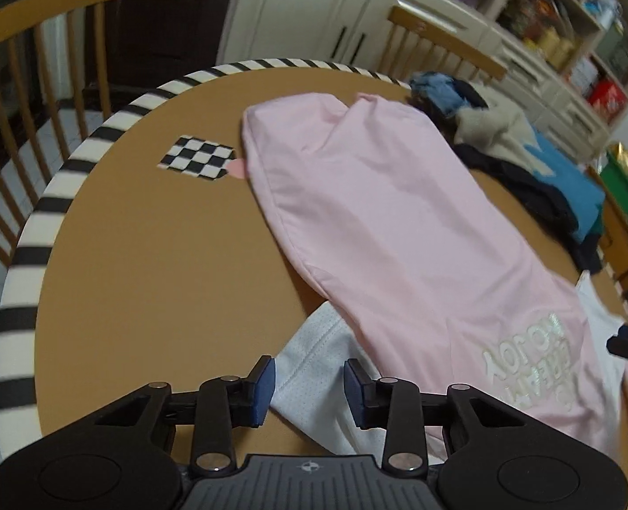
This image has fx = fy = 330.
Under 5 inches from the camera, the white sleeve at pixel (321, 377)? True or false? False.
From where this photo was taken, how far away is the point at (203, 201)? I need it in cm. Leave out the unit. 23.6
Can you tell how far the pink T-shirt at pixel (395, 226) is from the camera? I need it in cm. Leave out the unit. 27.9
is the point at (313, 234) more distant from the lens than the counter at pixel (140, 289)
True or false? True.
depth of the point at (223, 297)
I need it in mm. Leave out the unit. 196
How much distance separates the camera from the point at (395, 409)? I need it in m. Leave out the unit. 0.078
